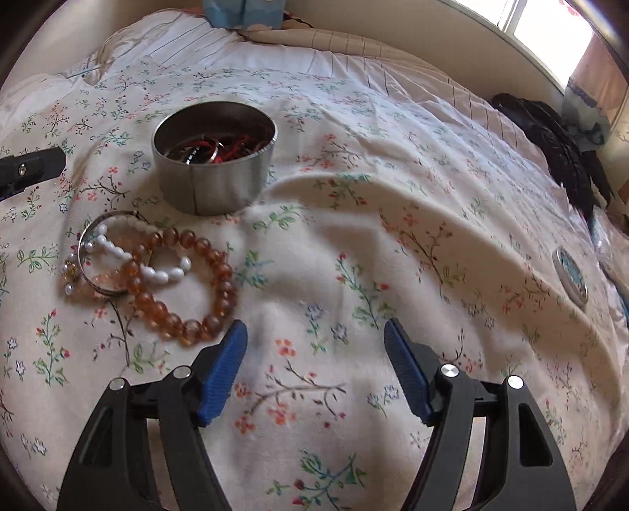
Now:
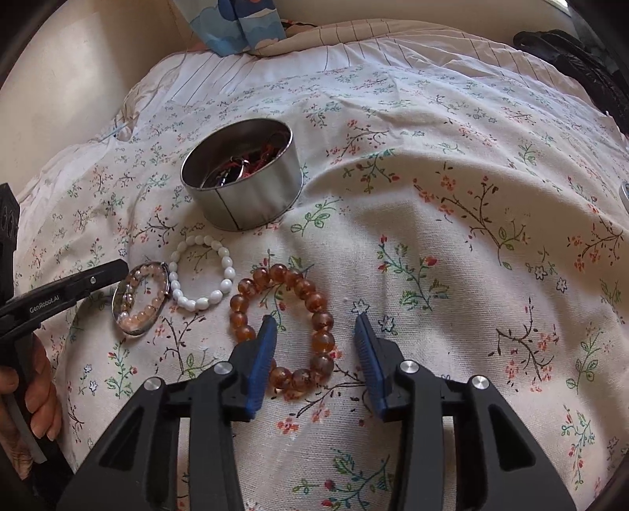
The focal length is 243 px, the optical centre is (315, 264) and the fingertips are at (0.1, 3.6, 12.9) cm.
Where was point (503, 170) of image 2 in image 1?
[459, 219]
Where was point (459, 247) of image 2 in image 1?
[409, 277]
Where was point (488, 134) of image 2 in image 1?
[448, 182]
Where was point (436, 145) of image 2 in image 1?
[405, 182]
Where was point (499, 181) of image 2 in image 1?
[455, 229]
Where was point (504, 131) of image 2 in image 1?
[462, 182]
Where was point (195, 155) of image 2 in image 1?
[170, 123]
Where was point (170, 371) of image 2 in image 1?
[114, 361]
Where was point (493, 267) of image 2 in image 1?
[435, 299]
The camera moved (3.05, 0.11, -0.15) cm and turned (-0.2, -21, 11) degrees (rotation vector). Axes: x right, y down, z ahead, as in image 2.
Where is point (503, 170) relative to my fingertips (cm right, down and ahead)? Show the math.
Same point in image 1: (459, 219)
Lens distortion: too large to triangulate
Depth by eye ≈ 11.3 cm
Right of the camera ≈ 12.2 cm
Down from the camera ≈ -6.1 cm
From the fingertips = (right, down, depth) − fingertips = (12.2, -6.1, 11.3) − (0.1, 3.6, 12.9) = (12.1, -9.7, -1.6) cm
Between the fingers? no
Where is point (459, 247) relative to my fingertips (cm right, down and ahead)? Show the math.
Same point in image 1: (409, 277)
Lens distortion: too large to triangulate
Depth by eye ≈ 11.9 cm
Right of the camera ≈ 8.1 cm
Down from the camera ≈ -1.0 cm
From the fingertips = (right, down, depth) − fingertips = (8.1, -1.0, 11.9) − (0.1, 3.6, 12.9) = (8.0, -4.6, -1.0) cm
Between the fingers? no
